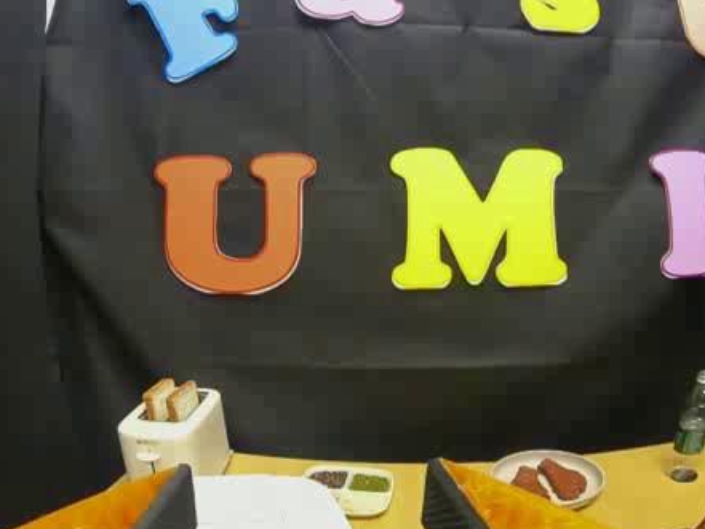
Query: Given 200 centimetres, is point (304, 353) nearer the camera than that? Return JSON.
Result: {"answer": true}
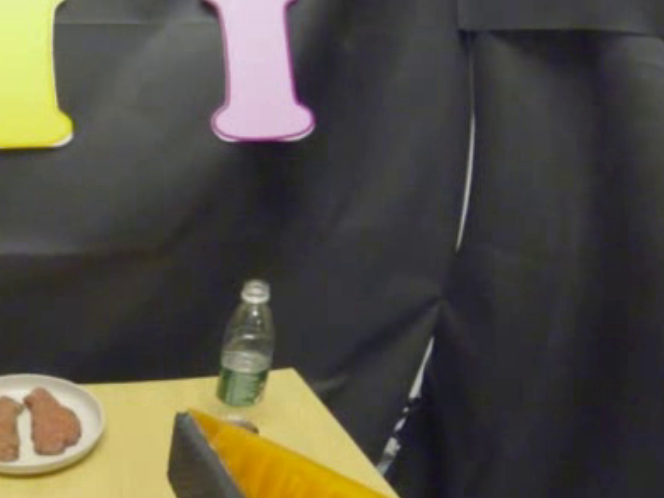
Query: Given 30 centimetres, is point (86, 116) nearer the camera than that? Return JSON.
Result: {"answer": false}
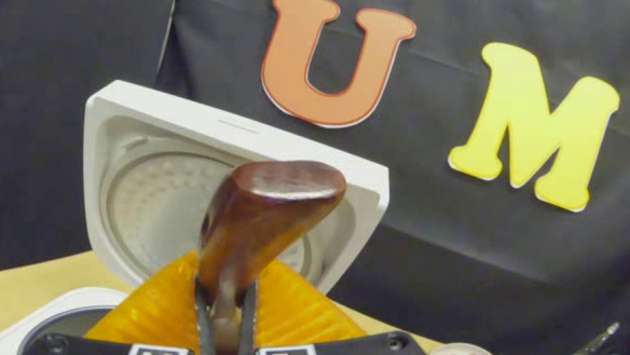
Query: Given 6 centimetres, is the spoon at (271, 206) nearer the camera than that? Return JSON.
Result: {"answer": false}
